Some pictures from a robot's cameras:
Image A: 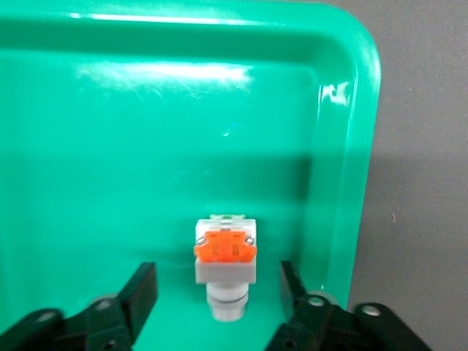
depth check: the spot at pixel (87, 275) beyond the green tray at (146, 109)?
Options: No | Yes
Yes
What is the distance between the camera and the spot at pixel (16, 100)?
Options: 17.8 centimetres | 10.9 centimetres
17.8 centimetres
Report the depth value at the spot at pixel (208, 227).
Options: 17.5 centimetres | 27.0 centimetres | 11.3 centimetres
17.5 centimetres
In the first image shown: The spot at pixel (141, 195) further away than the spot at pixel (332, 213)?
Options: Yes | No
Yes
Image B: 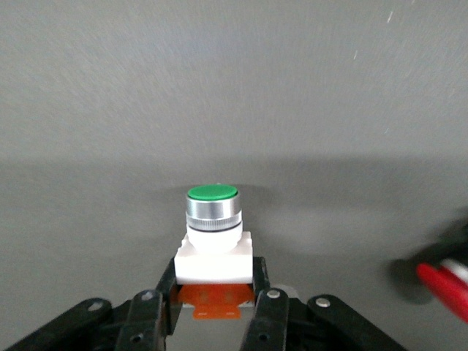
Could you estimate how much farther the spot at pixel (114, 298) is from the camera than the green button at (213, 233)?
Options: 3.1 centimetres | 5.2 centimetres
5.2 centimetres
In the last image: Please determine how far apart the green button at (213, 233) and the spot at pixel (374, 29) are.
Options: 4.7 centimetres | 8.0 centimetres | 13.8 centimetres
13.8 centimetres
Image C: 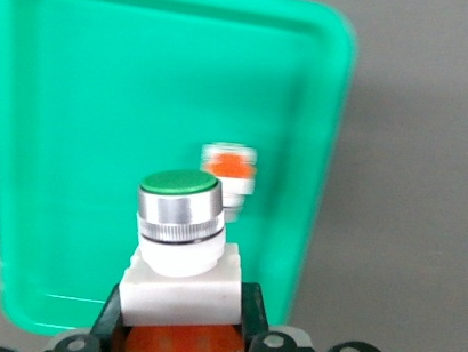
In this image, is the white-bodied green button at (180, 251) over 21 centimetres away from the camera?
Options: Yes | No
No
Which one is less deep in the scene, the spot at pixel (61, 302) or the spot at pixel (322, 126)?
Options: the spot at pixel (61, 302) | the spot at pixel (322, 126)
the spot at pixel (322, 126)
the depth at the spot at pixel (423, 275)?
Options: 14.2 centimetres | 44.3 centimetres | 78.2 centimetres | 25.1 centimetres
44.3 centimetres
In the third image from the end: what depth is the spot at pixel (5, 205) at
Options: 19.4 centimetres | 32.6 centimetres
19.4 centimetres
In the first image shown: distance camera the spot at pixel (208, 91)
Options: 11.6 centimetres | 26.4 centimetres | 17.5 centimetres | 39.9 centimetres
17.5 centimetres
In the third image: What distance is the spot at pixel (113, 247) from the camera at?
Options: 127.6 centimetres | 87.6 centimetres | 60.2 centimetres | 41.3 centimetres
41.3 centimetres
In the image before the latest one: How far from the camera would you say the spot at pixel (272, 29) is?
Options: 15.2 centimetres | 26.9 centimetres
15.2 centimetres
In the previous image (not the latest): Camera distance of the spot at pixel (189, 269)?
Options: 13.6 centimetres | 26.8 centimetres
13.6 centimetres
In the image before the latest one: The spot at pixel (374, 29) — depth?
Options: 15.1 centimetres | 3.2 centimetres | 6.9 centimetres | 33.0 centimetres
15.1 centimetres
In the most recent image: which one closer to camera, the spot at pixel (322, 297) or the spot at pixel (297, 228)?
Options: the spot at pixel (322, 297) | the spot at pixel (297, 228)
the spot at pixel (297, 228)
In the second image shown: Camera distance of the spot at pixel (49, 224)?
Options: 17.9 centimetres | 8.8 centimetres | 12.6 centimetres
17.9 centimetres
